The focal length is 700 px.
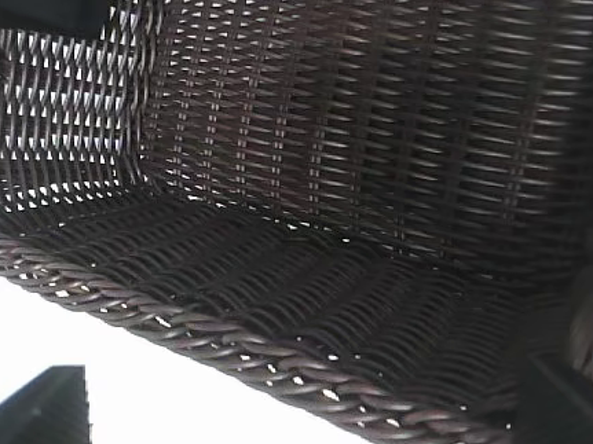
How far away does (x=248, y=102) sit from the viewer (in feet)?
1.164

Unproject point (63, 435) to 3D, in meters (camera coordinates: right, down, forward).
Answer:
(-0.036, 0.033, 0.108)

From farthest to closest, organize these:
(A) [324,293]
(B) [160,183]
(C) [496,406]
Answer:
(B) [160,183] → (A) [324,293] → (C) [496,406]

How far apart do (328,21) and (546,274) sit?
0.155 metres

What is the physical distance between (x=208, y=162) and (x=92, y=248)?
9.1 cm

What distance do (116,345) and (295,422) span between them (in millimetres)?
125

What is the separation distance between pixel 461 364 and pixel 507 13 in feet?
0.504

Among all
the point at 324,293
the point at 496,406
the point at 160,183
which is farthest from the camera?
the point at 160,183

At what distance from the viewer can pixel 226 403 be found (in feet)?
1.145

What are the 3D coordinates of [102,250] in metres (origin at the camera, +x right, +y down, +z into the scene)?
(-0.080, 0.012, 0.292)

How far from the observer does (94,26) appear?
1.121ft

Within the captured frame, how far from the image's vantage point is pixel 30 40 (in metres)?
0.331

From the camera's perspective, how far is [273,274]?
0.276 metres

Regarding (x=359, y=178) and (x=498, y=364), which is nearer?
(x=498, y=364)

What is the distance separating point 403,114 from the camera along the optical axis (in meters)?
0.308

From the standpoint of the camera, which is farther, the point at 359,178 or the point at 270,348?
the point at 359,178

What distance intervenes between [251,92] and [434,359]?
18.9 centimetres

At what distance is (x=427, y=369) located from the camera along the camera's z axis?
0.205 m

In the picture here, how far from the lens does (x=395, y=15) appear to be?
316mm

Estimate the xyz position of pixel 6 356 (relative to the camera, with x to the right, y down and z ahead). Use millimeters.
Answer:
(-185, 86, 450)

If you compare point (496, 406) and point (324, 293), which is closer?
point (496, 406)

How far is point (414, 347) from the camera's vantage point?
0.220 metres

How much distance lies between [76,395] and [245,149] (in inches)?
9.74
